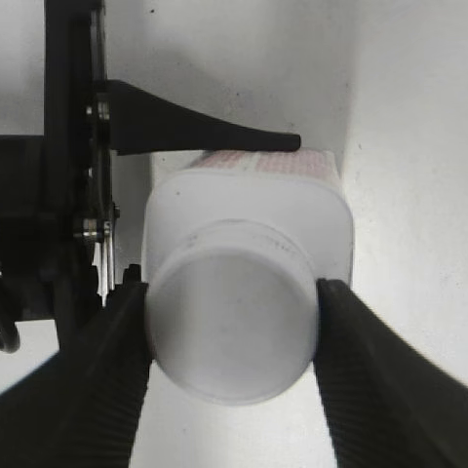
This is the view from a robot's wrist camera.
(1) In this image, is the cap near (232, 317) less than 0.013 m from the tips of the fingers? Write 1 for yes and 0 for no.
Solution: 0
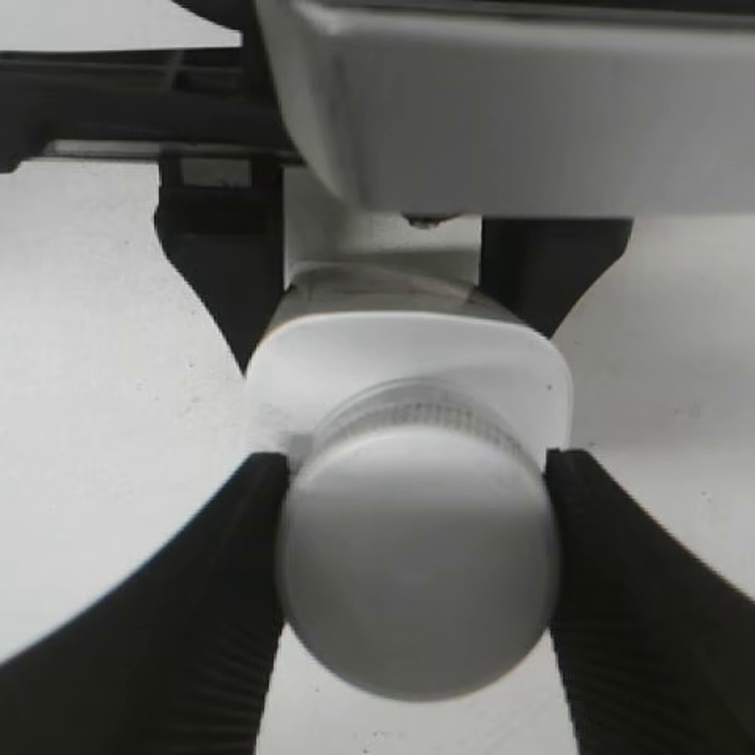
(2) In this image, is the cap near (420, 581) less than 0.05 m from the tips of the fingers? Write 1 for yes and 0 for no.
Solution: 1
